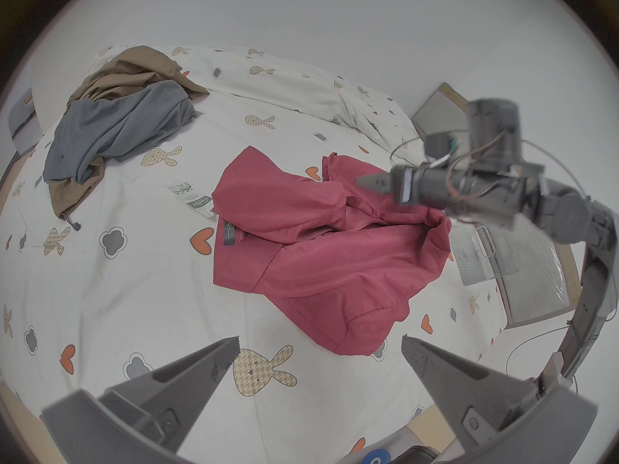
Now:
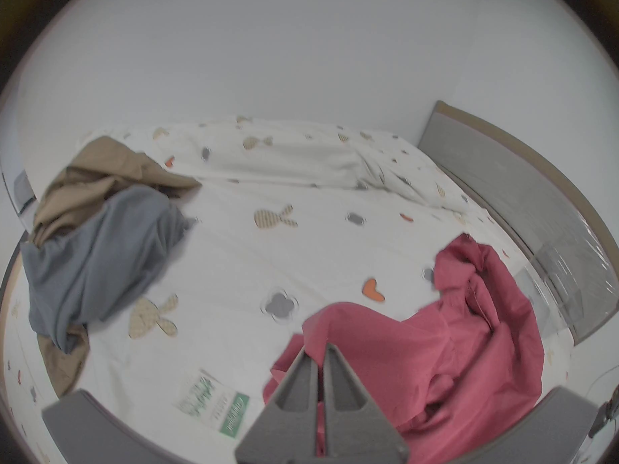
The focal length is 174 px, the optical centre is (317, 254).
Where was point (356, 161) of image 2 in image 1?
[336, 100]
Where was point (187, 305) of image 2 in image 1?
[188, 153]
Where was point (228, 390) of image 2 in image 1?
[200, 193]
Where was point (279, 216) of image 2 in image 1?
[263, 121]
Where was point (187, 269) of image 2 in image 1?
[192, 136]
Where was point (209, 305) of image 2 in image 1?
[202, 154]
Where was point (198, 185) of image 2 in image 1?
[207, 93]
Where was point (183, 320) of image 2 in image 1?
[183, 159]
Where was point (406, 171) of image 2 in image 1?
[381, 121]
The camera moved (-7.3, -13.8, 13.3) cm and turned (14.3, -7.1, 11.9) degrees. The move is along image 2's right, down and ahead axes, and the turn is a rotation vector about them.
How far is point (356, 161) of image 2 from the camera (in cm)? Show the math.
In image 1: (336, 100)
Lens distortion: too large to triangulate
Depth by eye ≈ 43.0 cm
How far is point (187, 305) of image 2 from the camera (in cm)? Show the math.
In image 1: (188, 153)
Lens distortion: too large to triangulate
Depth by eye ≈ 18.9 cm
